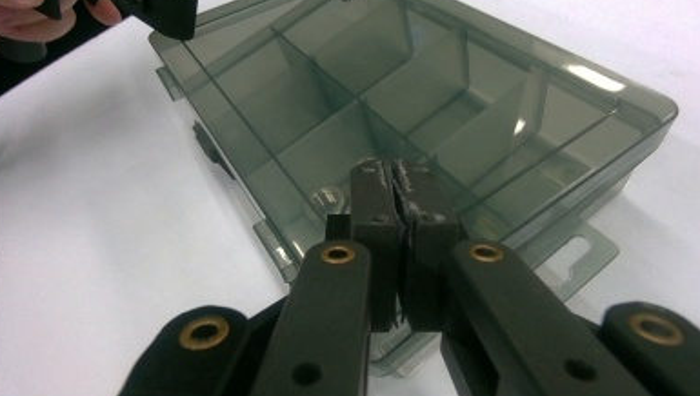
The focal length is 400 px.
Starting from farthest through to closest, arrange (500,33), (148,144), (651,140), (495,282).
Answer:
(148,144)
(500,33)
(651,140)
(495,282)

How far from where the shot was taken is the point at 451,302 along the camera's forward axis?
78 millimetres

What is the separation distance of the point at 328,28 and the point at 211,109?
0.297 feet

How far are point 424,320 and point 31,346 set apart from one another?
23.4cm

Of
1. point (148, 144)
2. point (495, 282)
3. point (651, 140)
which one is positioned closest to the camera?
point (495, 282)

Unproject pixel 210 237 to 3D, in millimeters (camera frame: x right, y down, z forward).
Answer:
(-77, 22, 218)

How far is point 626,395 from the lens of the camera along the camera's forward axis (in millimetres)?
45

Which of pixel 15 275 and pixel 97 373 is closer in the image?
pixel 97 373

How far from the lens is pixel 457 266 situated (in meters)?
0.072

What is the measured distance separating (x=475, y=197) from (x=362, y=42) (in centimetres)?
12.6

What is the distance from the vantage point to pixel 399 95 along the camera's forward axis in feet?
0.633

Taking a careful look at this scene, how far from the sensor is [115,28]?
40.5cm

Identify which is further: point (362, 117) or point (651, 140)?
point (362, 117)

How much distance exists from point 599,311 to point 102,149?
0.325m

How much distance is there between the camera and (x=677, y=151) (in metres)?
0.169

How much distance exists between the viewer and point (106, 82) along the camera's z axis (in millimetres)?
350

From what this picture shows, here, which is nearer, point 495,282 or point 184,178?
point 495,282

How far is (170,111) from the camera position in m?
0.296

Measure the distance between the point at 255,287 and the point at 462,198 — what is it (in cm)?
10.9

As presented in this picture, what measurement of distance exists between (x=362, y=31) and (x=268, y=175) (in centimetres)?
10.1

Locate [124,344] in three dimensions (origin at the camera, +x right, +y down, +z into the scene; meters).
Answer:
(-0.112, 0.073, 0.197)

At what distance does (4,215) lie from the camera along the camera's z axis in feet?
0.947

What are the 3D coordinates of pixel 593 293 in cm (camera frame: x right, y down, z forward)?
(9.4, 3.7, 14.9)
